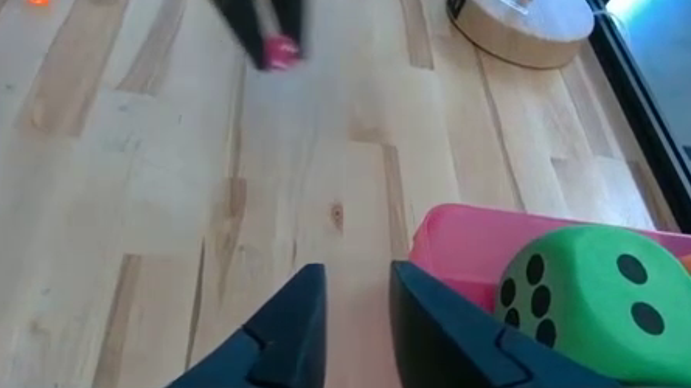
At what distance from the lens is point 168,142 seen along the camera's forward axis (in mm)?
338

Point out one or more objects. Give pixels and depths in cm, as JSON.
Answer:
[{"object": "tray", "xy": [447, 224], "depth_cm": 28.2}]

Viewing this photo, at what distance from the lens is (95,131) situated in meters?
0.33

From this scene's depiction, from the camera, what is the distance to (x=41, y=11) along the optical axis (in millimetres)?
381

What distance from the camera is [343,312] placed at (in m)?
0.30

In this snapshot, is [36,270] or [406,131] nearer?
[36,270]

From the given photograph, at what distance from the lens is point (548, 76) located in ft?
1.61

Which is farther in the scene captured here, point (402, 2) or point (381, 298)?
point (402, 2)

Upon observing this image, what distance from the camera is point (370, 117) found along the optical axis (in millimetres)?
400

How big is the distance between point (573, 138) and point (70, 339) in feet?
1.33

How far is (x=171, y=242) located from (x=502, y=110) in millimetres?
297

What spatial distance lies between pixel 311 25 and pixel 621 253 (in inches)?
12.16

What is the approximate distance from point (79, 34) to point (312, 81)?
0.18m

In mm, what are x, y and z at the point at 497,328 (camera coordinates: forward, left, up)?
(75, -22, -20)

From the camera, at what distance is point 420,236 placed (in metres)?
0.27

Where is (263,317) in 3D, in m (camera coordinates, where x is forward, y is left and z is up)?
(0.078, 0.013, -0.019)

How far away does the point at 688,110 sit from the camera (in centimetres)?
212.4

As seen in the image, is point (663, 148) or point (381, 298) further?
point (663, 148)
